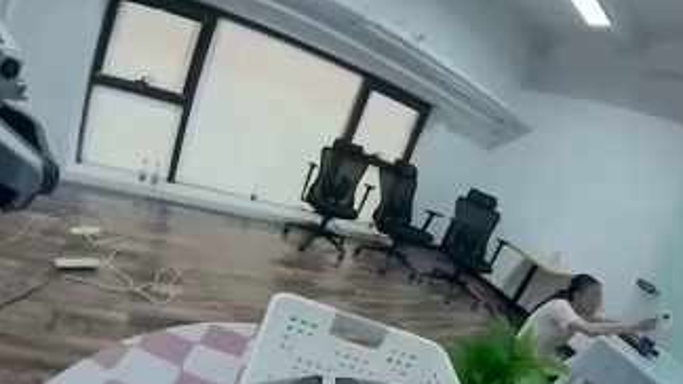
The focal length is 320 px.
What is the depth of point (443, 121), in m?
3.72
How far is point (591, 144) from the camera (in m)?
2.81
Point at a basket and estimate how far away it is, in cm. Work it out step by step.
Pixel: (346, 347)
Opposite edges: (254, 339), (446, 352)
Apparent size = √((446 − 254)² + (352 − 339)²) = 192 px
Physical size ≈ 27.0 cm
Depth = focal length × physical size / apparent size = 320 × 27.0 / 192 = 45.0 cm
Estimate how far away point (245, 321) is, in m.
1.75
